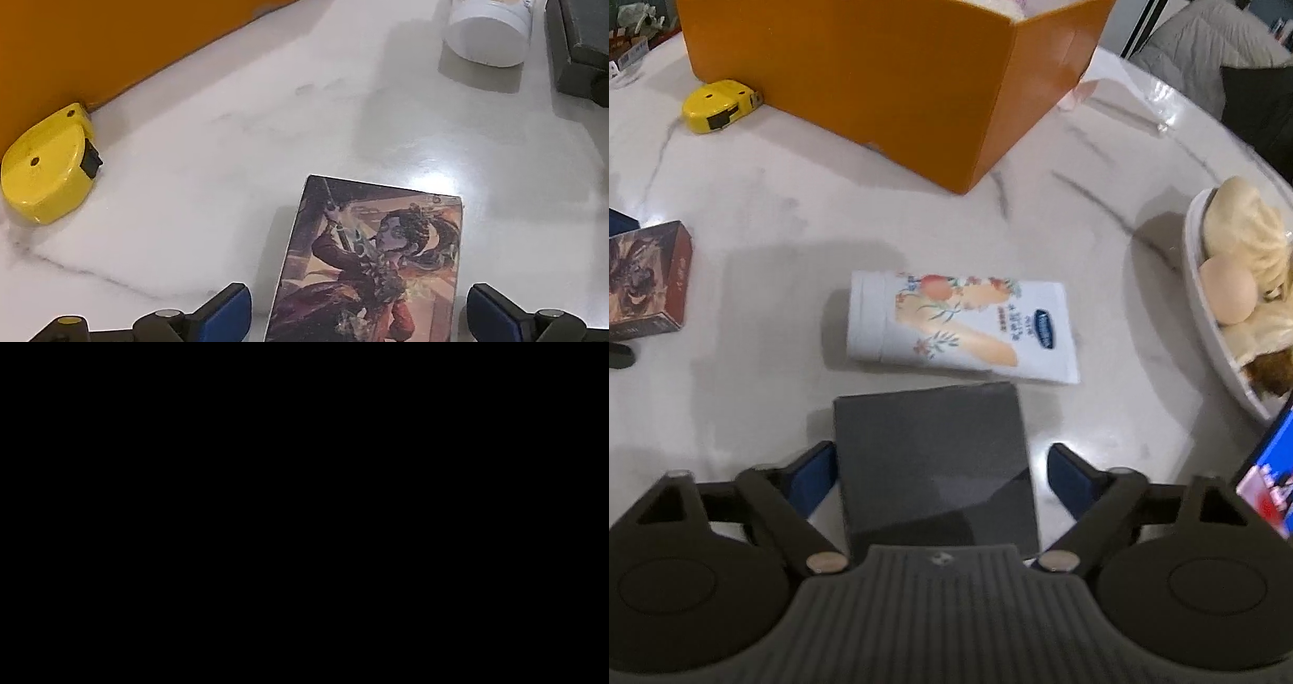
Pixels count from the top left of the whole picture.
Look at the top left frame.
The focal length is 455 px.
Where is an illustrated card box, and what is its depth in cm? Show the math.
Pixel: (362, 299)
Edges: (275, 296), (453, 318)
Apparent span = sqrt((453 - 275)**2 + (318 - 296)**2) = 179 px
Physical span ~ 5.7 cm
Depth = focal length * physical span / apparent span = 455 * 5.7 / 179 = 14.5 cm
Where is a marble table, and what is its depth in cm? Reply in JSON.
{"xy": [239, 118], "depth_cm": 20.6}
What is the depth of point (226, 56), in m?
0.228
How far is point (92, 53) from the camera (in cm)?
18.4
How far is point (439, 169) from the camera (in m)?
0.192
